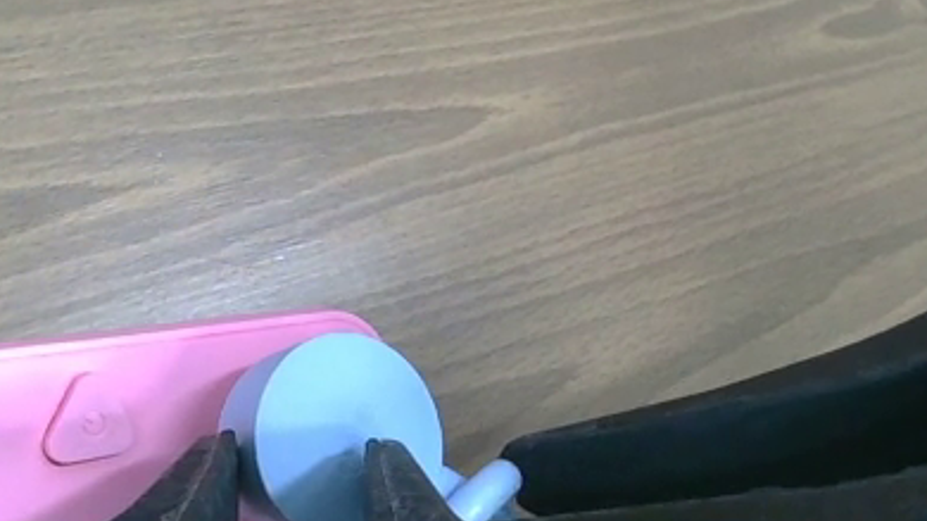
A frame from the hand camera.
Tell the distance of the fingers tips to the round blue plug located at 333,446. Use cm. Number only. Answer: 0.6
